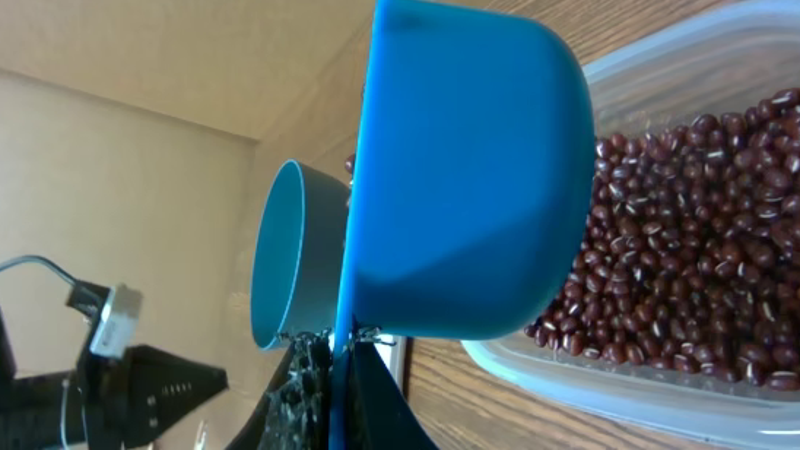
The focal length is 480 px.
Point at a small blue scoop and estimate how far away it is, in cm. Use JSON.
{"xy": [476, 155], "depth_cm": 9.3}
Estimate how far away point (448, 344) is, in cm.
33.2
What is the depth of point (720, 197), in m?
0.167
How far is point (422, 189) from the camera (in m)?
0.092
